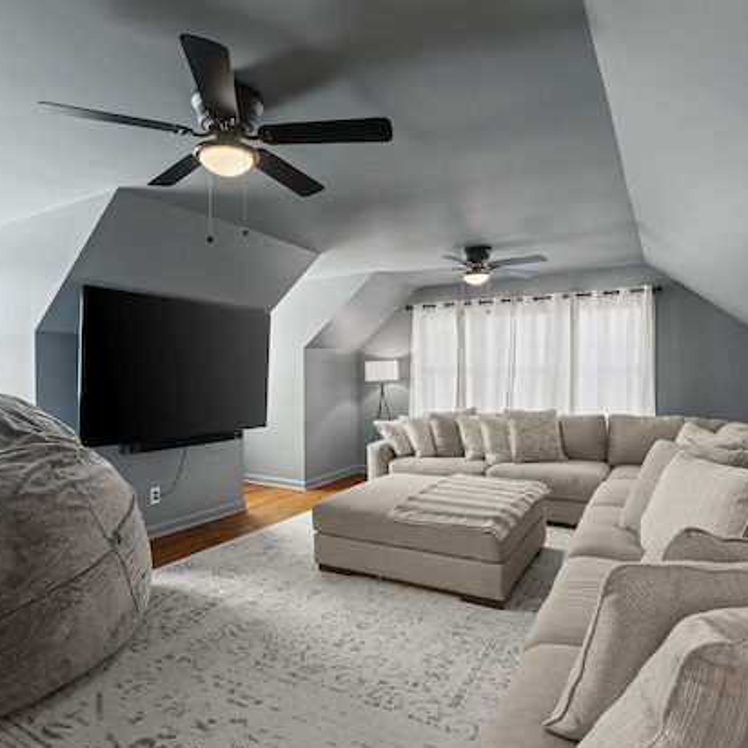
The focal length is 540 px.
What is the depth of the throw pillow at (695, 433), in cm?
394.6
